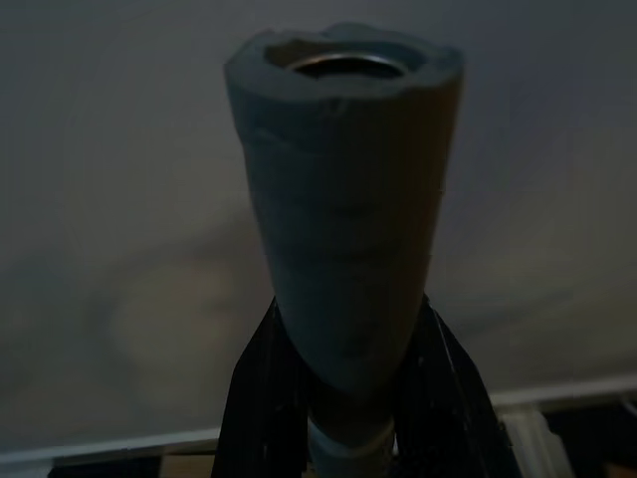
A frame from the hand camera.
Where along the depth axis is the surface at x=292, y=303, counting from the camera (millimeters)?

It's about 65 millimetres away.

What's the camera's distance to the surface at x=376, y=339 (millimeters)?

Estimated at 65 millimetres.

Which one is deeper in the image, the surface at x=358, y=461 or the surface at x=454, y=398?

The farther one is the surface at x=358, y=461.

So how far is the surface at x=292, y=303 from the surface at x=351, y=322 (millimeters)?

About 10 millimetres.

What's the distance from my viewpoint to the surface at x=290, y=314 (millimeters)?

Its depth is about 67 millimetres.

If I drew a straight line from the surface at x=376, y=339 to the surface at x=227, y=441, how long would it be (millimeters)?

Around 28 millimetres.

